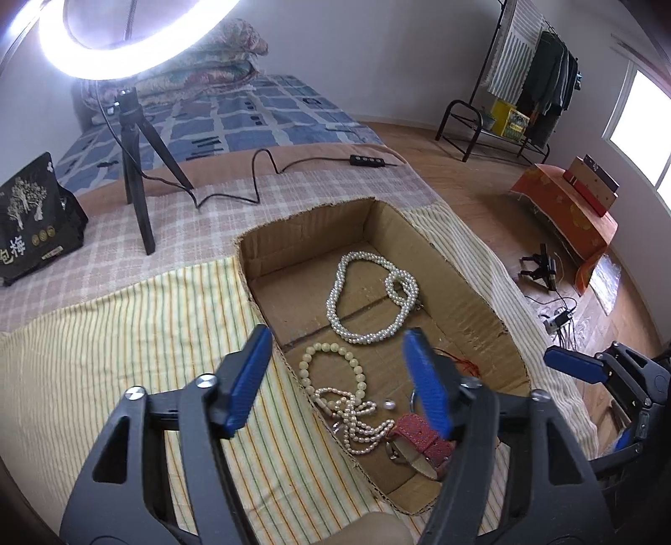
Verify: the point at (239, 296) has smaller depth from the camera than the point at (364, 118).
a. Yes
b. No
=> a. Yes
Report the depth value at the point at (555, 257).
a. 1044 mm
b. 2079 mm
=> a. 1044 mm
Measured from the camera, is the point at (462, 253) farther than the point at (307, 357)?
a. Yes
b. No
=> a. Yes
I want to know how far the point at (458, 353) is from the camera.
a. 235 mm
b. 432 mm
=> a. 235 mm
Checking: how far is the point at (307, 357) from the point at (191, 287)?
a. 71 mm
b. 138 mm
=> b. 138 mm
